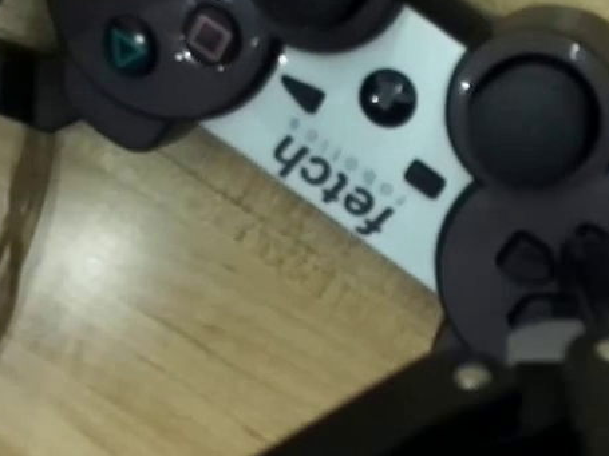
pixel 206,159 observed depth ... 0.237 m.
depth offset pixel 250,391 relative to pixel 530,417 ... 0.130 m.
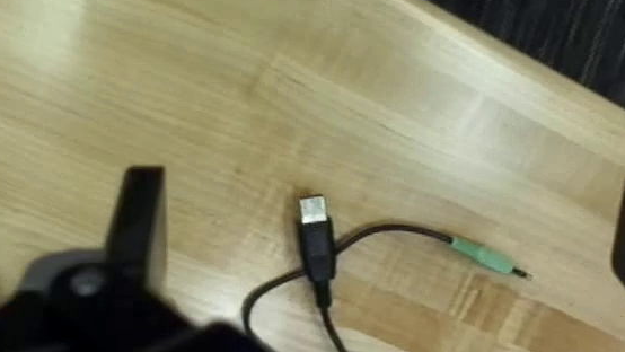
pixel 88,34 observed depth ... 0.351 m.
